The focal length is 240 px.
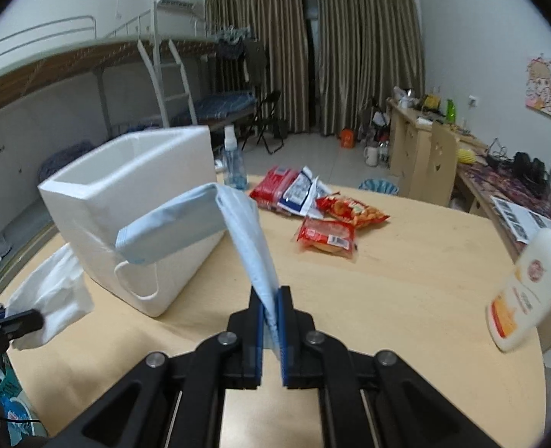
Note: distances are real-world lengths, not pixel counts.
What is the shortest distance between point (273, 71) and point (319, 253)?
3.572 meters

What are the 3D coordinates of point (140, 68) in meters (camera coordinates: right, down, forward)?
(-1.646, -1.957, 2.074)

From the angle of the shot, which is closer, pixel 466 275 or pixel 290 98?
pixel 466 275

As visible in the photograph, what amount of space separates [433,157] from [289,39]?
3.071m

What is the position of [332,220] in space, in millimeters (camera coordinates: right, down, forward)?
(79, -5, 324)

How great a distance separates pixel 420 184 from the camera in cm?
133.7

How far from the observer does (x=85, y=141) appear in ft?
5.046

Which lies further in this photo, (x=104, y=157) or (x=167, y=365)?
(x=104, y=157)

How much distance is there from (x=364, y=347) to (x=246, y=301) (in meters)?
0.135

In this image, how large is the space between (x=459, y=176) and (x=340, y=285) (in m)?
0.684

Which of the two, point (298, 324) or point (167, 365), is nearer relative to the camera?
point (167, 365)

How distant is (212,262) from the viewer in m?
0.295

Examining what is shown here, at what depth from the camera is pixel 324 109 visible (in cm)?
309.0

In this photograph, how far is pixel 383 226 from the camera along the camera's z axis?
344mm

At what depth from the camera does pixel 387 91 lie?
2634mm

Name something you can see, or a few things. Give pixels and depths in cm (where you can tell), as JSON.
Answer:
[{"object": "light blue face mask", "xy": [208, 227], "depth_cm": 13.0}, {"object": "tissue", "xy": [55, 296]}, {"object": "spray bottle", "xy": [233, 162], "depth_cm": 41.9}, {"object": "box", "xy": [132, 204], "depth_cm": 16.9}, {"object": "round wooden table", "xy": [404, 277], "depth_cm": 25.9}, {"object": "white lotion bottle", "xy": [526, 292]}]

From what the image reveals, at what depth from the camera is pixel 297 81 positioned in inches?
118.48

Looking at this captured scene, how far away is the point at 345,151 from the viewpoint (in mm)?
2793
